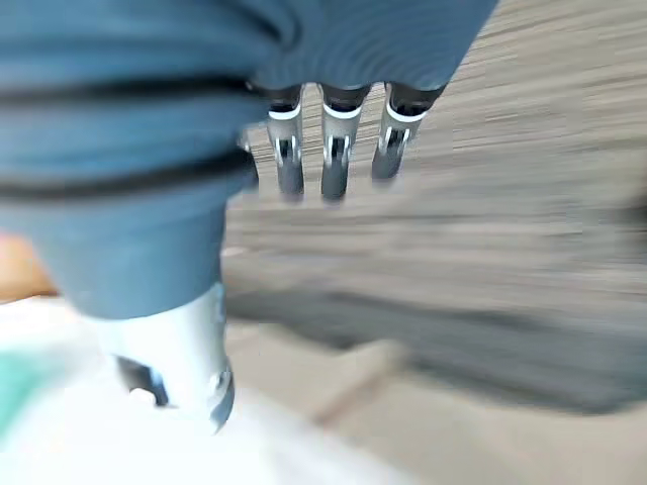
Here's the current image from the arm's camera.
Q1. Can you tell how far the spot at x=475, y=223 is from the camera? Measure in metres. Reply in plain English.
A1. About 0.604 m from the camera.

Q2. 0.9 m — is the spot at x=507, y=71 closer than that to the camera?
A2. Yes.

Q3. How far into the scene is the spot at x=335, y=16, counting from the camera? Measure in metres. Reply in plain English.
A3. About 0.061 m.

Q4. Is the spot at x=418, y=148 out past 0.3 m from the camera?
A4. Yes.

Q5. Checking: how far is the spot at x=472, y=245 from my camera right now? Measure in metres. Reply in plain English.
A5. It's roughly 0.602 m from the lens.

